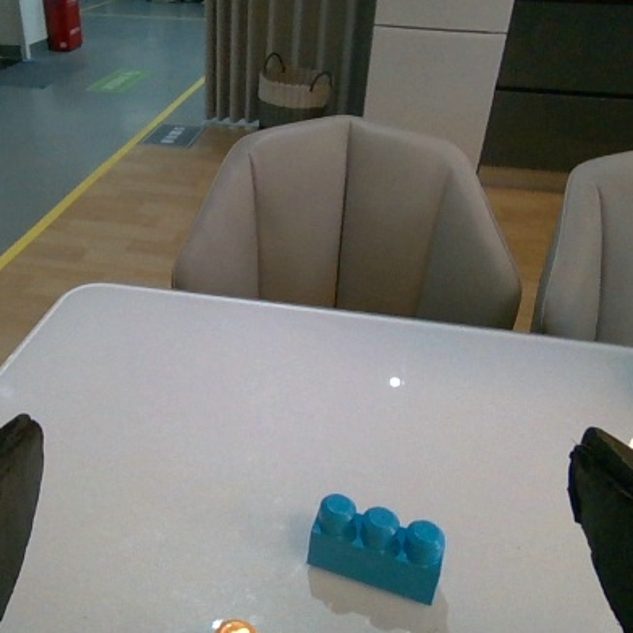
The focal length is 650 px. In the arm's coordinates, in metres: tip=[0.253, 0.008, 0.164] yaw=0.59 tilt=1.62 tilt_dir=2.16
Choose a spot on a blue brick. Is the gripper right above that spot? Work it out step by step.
Blue brick: at (366, 548)
Where the gripper would land: below the picture
Error right in the picture ≈ 0.085 m
Error up in the picture ≈ 0.245 m
Picture right, in the arm's axes = (cos(yaw), sin(yaw)) = (cos(0.59), sin(0.59)) = (0.831, 0.556)
Picture up, in the arm's axes = (-sin(yaw), cos(yaw)) = (-0.556, 0.831)
Move = error right * picture right + error up * picture up = 0.085 * (0.831, 0.556) + 0.245 * (-0.556, 0.831) = (-0.066, 0.251) m
Target = tip + move = (0.253, 0.008) + (-0.066, 0.251) = (0.187, 0.259) m
Length of the move = sqrt((-0.066)^2 + 0.251^2) = 0.260 m
Lined up (within 0.02 m)? 0.260 >= 0.02, so no
